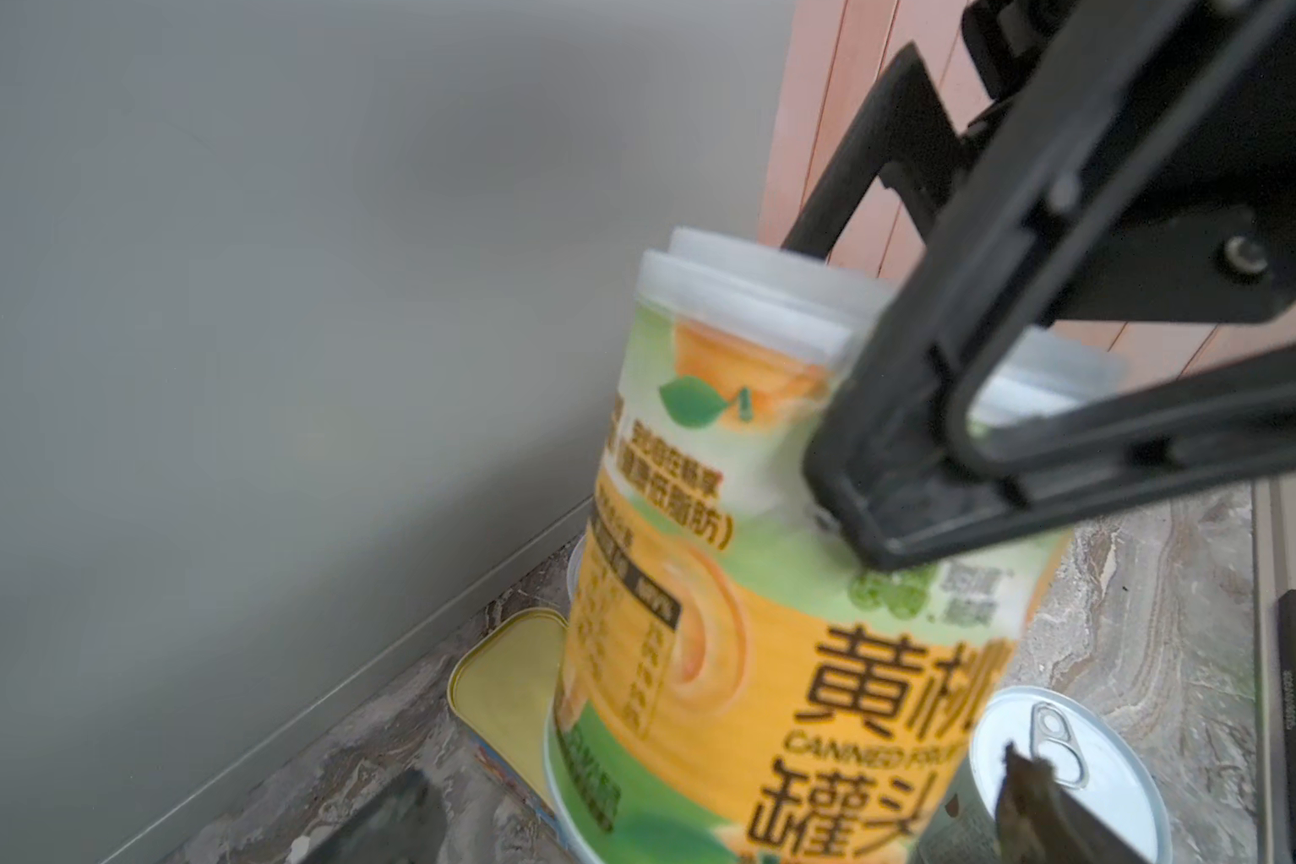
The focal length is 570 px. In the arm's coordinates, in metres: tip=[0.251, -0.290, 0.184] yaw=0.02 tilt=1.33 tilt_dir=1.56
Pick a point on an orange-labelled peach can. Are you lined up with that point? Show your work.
Orange-labelled peach can: at (777, 683)
Where the gripper would land if lowered vertically: (708, 797)
Gap right in the picture ≈ 0.005 m
Gap up in the picture ≈ -0.001 m
Picture right, in the arm's axes = (cos(yaw), sin(yaw)) = (cos(0.02), sin(0.02)) = (1.000, 0.020)
Picture up, in the arm's axes = (-sin(yaw), cos(yaw)) = (-0.020, 1.000)
Move = gap right * picture right + gap up * picture up = 0.005 * (1.000, 0.020) + (-0.001) * (-0.020, 1.000) = (0.005, -0.001) m
Target = tip + move = (0.251, -0.290) + (0.005, -0.001) = (0.256, -0.291) m
Distance to move = sqrt(0.005^2 + (-0.001)^2) = 0.005 m
Lined up (within 0.02 m)? 0.005 < 0.02, so yes
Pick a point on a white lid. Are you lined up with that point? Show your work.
White lid: at (1031, 719)
Where the gripper would land if lowered vertically: (708, 797)
Gap right in the picture ≈ 0.149 m
Gap up in the picture ≈ 0.076 m
Picture right, in the arm's axes = (cos(yaw), sin(yaw)) = (cos(0.02), sin(0.02)) = (1.000, 0.020)
Picture up, in the arm's axes = (-sin(yaw), cos(yaw)) = (-0.020, 1.000)
Move = gap right * picture right + gap up * picture up = 0.149 * (1.000, 0.020) + 0.076 * (-0.020, 1.000) = (0.147, 0.079) m
Target = tip + move = (0.251, -0.290) + (0.147, 0.079) = (0.398, -0.211) m
Distance to move = sqrt(0.147^2 + 0.079^2) = 0.167 m
Lined up (within 0.02 m)? 0.167 >= 0.02, so no
